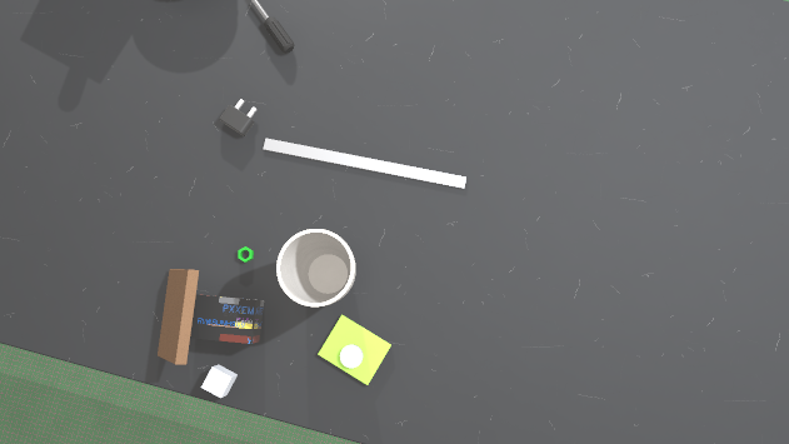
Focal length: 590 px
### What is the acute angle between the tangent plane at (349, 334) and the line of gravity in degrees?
90

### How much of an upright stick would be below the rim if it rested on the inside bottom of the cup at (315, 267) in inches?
5.5

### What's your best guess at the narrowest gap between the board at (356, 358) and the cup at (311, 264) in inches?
1.0

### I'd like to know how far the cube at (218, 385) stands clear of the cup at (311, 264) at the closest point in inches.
5.8

